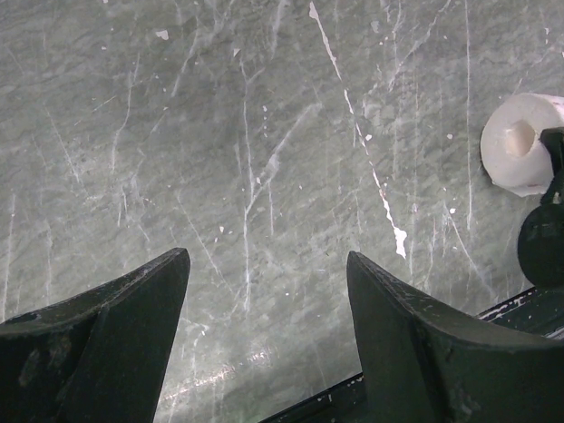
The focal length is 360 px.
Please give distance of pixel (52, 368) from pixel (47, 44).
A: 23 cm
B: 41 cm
B
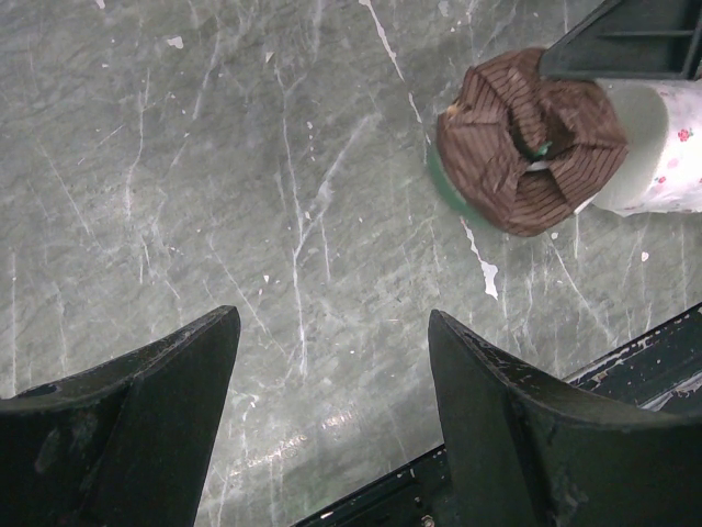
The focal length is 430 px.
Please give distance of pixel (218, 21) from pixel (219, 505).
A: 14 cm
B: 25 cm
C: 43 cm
C
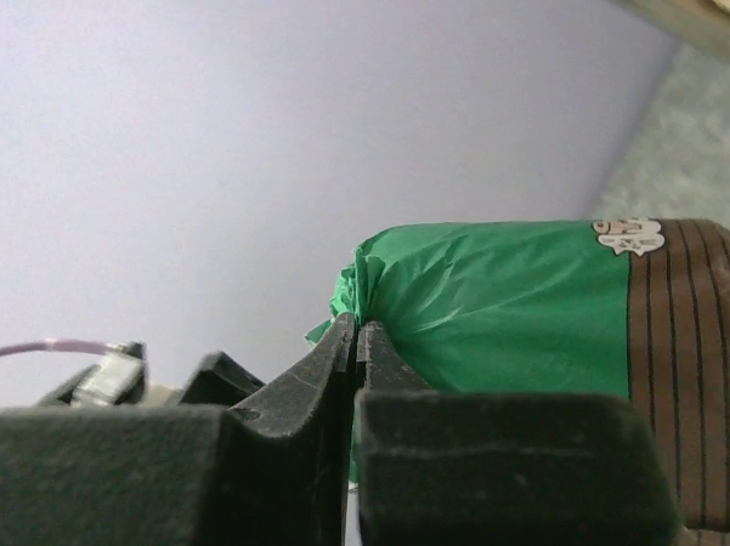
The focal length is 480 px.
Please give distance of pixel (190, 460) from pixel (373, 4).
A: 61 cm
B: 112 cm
A
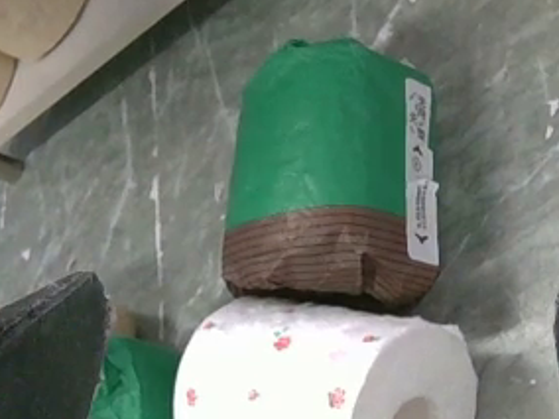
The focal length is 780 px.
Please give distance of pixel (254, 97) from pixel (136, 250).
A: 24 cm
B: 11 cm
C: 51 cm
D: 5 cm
A
